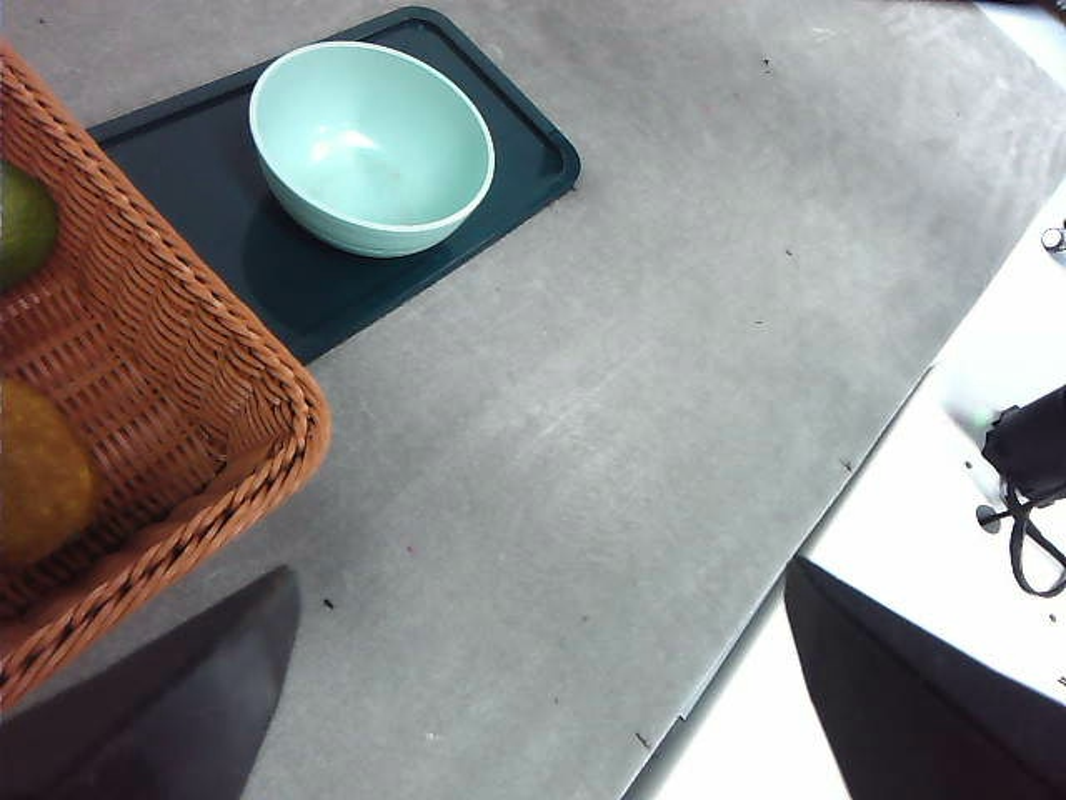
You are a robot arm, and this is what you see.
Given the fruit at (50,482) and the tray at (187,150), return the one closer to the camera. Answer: the fruit
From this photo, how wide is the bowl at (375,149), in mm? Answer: 123 mm
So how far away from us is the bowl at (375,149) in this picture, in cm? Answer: 44.1 cm
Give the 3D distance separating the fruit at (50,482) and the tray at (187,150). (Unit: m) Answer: 0.210 m
